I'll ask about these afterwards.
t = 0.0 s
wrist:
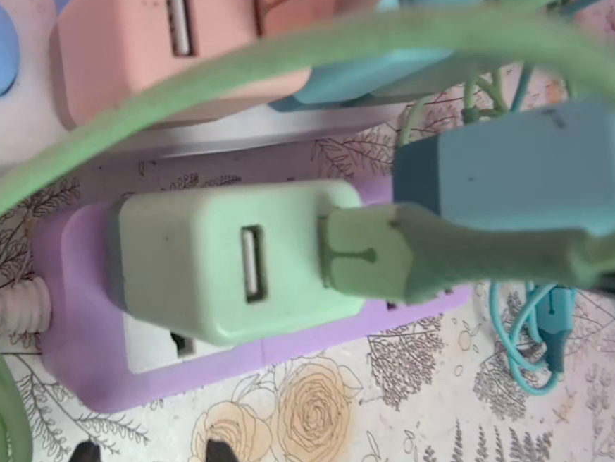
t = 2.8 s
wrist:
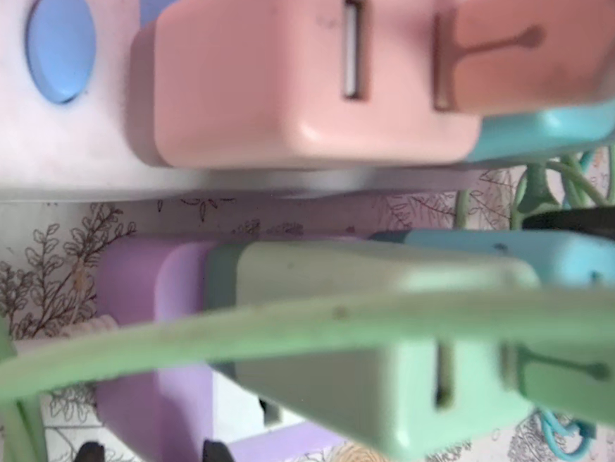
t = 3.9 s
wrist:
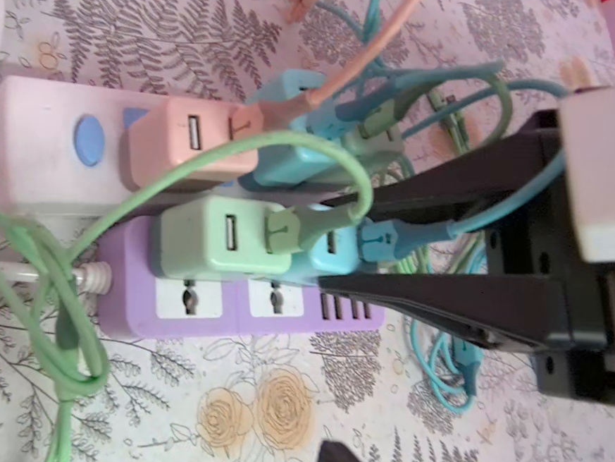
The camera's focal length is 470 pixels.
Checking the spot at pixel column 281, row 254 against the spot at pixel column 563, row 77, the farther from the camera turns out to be the spot at pixel column 563, row 77.
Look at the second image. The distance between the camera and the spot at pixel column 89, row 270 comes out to 0.110 meters.
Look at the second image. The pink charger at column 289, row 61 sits 0.057 meters from the camera.
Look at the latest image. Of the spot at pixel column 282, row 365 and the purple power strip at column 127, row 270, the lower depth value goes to the purple power strip at column 127, row 270.
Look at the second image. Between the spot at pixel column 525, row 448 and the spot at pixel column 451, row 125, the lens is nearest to the spot at pixel column 451, row 125.
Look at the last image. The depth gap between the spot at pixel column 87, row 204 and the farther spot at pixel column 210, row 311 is 0.033 meters.
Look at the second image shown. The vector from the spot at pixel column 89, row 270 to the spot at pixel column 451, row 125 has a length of 0.084 meters.
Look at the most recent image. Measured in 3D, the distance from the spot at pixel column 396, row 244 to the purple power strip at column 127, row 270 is 0.110 meters.
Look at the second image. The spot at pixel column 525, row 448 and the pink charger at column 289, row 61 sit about 0.265 meters from each other.
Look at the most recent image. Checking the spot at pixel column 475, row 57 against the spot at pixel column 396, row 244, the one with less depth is the spot at pixel column 396, row 244.
